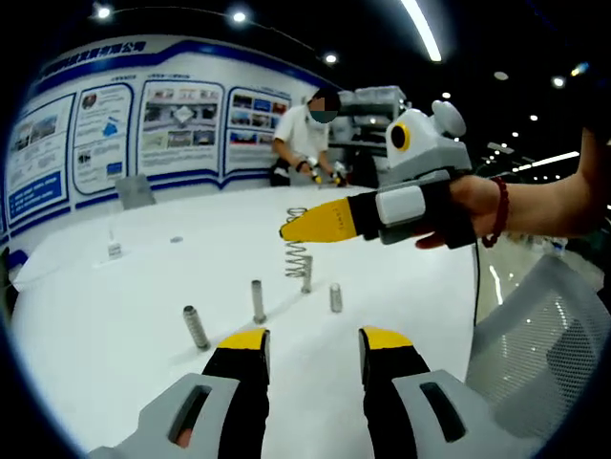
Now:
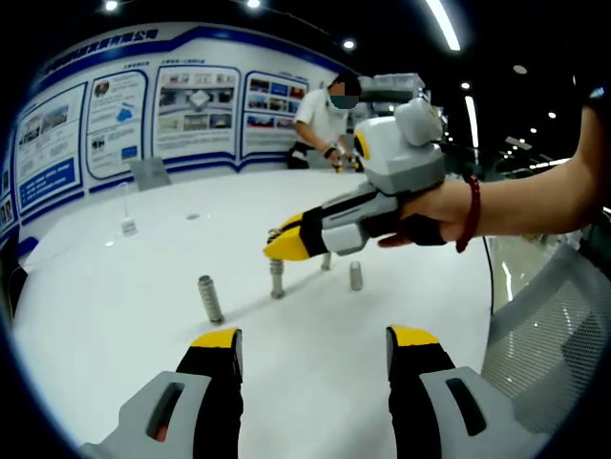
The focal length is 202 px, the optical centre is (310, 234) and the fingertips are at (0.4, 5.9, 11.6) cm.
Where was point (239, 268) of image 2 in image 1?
[222, 294]
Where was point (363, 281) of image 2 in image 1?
[343, 303]
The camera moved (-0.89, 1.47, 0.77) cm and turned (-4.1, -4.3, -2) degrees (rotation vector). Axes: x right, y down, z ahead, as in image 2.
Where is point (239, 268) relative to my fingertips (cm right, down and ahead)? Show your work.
Match in image 1: (222, 294)
Lens distortion: small
Without the rotation = (222, 294) rotated by (4.1, 4.3, 2) degrees = (239, 274)
Shift in y = 274 - 268 = 6 px, too small to triangulate
Estimated depth: about 28.0 cm
Right of the camera: about -10.4 cm
Down from the camera: about 5.0 cm
From the fingertips = (right, down, depth) - fingertips = (-10.4, 5.0, 28.0) - (0.4, 5.9, 11.6) = (-10.8, -0.9, 16.4) cm
Between the fingers? no
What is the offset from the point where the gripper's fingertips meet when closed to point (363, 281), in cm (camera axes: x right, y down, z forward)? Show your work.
Match in image 1: (343, 303)
Lens distortion: small
Without the rotation = (343, 303) rotated by (4.1, 4.3, 2) degrees = (356, 289)
Shift in y = 289 - 281 = 8 px, too small to triangulate
Estimated depth: about 27.3 cm
Right of the camera: about 7.5 cm
Down from the camera: about 6.6 cm
From the fingertips = (right, down, depth) - fingertips = (7.5, 6.6, 27.3) - (0.4, 5.9, 11.6) = (7.1, 0.7, 15.7) cm
Between the fingers? no
